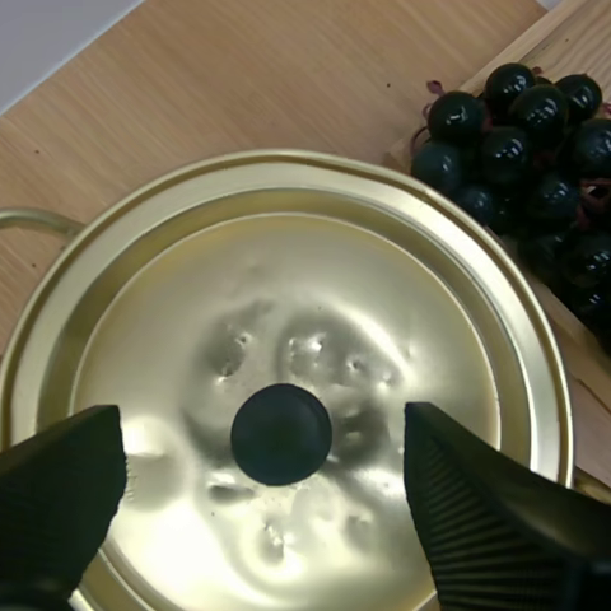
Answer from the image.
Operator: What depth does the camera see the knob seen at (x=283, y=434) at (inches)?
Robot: 5.4 in.
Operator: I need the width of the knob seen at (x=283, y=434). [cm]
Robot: 2.8 cm.
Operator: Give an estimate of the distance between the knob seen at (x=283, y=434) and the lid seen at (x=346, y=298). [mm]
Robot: 45 mm.
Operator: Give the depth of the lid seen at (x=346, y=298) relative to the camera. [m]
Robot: 0.151 m.
